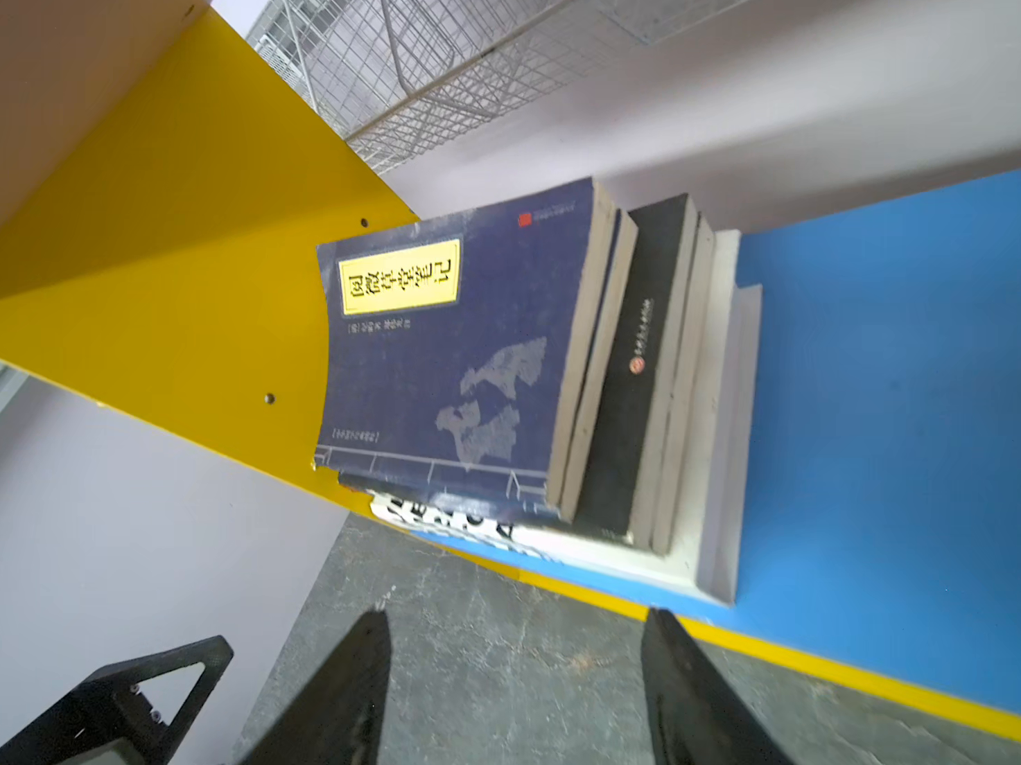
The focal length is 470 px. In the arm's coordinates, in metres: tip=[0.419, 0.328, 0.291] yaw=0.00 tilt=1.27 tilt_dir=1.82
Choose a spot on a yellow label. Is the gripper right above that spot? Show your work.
Yellow label: at (412, 277)
Going straight down, the gripper lands at: (816, 740)
Gap right in the image ≈ -0.075 m
Gap up in the image ≈ 0.180 m
Image right, in the arm's axes = (cos(yaw), sin(yaw)) = (cos(0.00), sin(0.00)) = (1.000, 0.000)
Image up, in the arm's axes = (-sin(yaw), cos(yaw)) = (0.000, 1.000)
Move = gap right × image right + gap up × image up = -0.075 × (1.000, 0.000) + 0.180 × (0.000, 1.000) = (-0.075, 0.180) m
Goal = tip + move = (0.419, 0.328) + (-0.075, 0.180) = (0.344, 0.508) m
Distance to move = √((-0.075)² + 0.180²) = 0.195 m
Lined up (within 0.02 m)? 0.195 ≥ 0.02, so no
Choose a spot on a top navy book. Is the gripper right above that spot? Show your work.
Top navy book: at (453, 294)
Going straight down, the gripper lands at: (816, 740)
Gap right in the image ≈ -0.051 m
Gap up in the image ≈ 0.157 m
Image right, in the arm's axes = (cos(yaw), sin(yaw)) = (cos(0.00), sin(0.00)) = (1.000, 0.000)
Image up, in the arm's axes = (-sin(yaw), cos(yaw)) = (0.000, 1.000)
Move = gap right × image right + gap up × image up = -0.051 × (1.000, 0.000) + 0.157 × (0.000, 1.000) = (-0.051, 0.157) m
Goal = tip + move = (0.419, 0.328) + (-0.051, 0.157) = (0.368, 0.485) m
Distance to move = √((-0.051)² + 0.157²) = 0.165 m
Lined up (within 0.02 m)? 0.165 ≥ 0.02, so no
